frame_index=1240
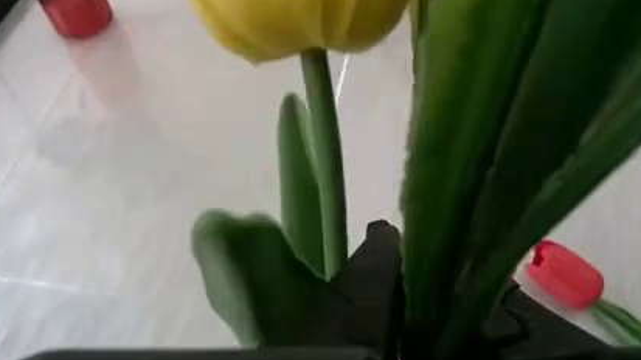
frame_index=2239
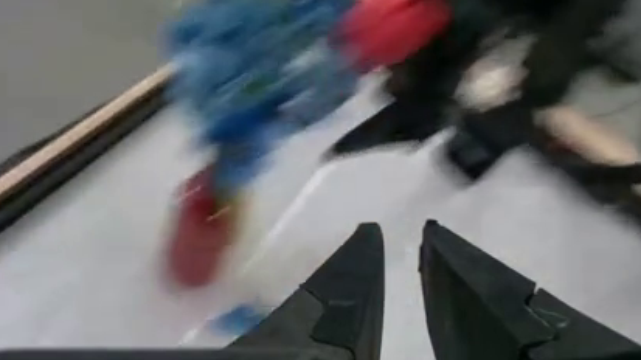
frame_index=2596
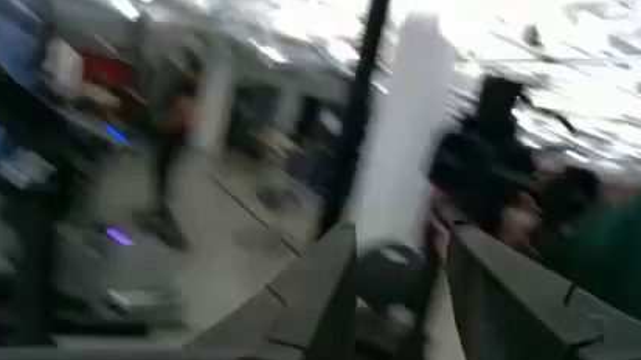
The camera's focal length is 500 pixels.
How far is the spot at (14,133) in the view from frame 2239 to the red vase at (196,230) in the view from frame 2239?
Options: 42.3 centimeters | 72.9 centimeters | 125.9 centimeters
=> 125.9 centimeters
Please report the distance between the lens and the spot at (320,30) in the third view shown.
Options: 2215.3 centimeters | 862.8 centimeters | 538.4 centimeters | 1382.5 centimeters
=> 538.4 centimeters
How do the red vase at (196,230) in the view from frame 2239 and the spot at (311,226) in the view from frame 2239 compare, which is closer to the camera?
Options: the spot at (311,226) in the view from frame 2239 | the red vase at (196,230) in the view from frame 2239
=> the red vase at (196,230) in the view from frame 2239
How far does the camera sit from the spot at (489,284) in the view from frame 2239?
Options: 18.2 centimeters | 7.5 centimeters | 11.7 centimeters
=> 7.5 centimeters
